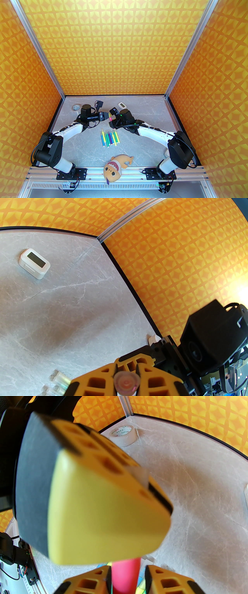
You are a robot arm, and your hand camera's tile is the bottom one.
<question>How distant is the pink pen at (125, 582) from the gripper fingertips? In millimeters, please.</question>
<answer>roughly 16 millimeters</answer>
